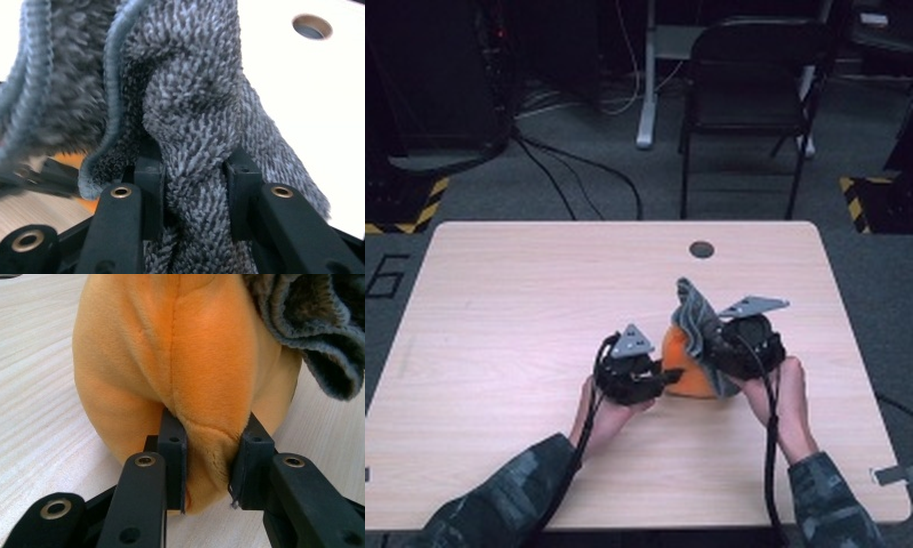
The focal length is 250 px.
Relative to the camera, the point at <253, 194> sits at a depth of 0.08 metres.
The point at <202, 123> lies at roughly 0.08 metres from the camera.
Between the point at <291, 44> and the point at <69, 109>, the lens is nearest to the point at <69, 109>.
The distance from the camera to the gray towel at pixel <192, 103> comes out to 0.07 metres.
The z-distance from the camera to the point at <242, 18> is 0.33 metres.
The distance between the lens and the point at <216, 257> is 0.08 metres.
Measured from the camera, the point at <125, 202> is 0.06 metres away.
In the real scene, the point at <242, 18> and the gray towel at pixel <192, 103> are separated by 0.30 metres, point to point.
